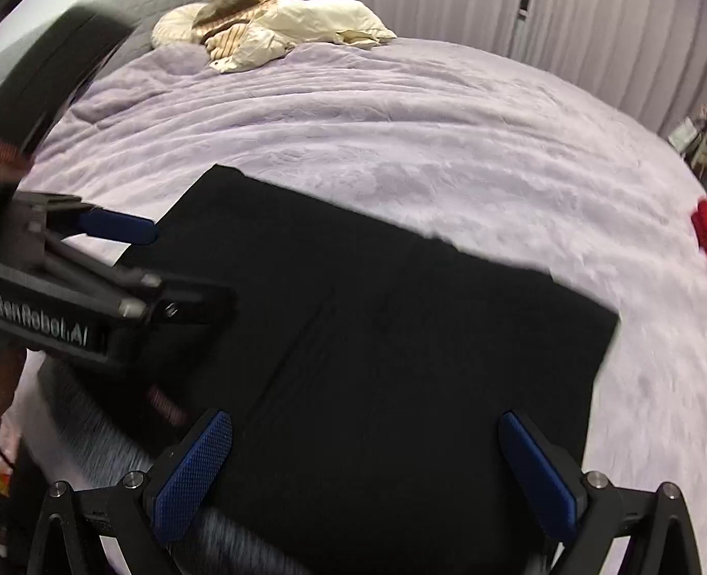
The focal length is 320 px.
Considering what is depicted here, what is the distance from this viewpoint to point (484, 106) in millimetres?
394

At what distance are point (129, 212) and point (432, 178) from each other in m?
0.300

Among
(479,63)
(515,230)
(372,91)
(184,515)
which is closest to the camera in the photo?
(184,515)

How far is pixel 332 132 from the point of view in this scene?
337 mm

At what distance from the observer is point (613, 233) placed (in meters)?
0.244

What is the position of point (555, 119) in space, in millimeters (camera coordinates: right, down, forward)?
(393, -349, 467)

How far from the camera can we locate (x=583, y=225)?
24.8 centimetres

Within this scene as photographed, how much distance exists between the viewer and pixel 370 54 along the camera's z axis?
667 mm

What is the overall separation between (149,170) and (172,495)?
0.392m

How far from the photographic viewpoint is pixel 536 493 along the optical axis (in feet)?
0.217

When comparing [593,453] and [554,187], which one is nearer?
[593,453]

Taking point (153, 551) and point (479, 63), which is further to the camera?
point (479, 63)

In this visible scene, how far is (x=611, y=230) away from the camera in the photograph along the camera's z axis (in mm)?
245

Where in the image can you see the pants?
[398, 358]

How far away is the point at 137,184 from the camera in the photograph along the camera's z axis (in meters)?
0.297

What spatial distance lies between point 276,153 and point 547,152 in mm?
342

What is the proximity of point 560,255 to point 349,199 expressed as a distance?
18.3 centimetres

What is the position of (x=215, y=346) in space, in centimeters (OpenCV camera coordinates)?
(-6.4, 2.6, 13.3)
